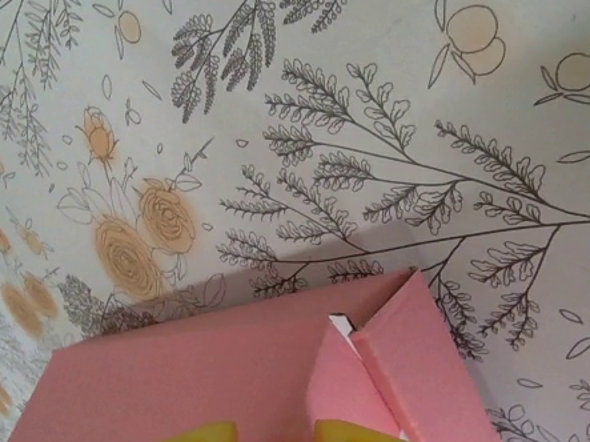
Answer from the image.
How much further from the camera does the spot at (x=36, y=282) appear to be than the spot at (x=161, y=245)? (Unit: cm) Just the number. Answer: 8.7
Compute the depth of the spot at (x=65, y=354) in camera coordinates. (Unit: cm) Just the number. Answer: 22.8
Give the 3D distance separating the spot at (x=65, y=354) and the spot at (x=448, y=396). (Unit: cm) Just the number. Answer: 17.5
Estimate, in the real 3D scene, the distance from the spot at (x=161, y=245) to the spot at (x=36, y=282). (Unit: cm) Just the number. Answer: 13.0
Camera distance of the spot at (x=540, y=97)? (Unit: cm) Just the number. Answer: 10.2
I'd like to know the distance between the spot at (x=540, y=97) and the spot at (x=141, y=43). (Unit: cm) Just the number. Answer: 11.0
How far away from the viewer does the spot at (x=542, y=350) sit? (Unit: cm) Just the number. Answer: 12.5
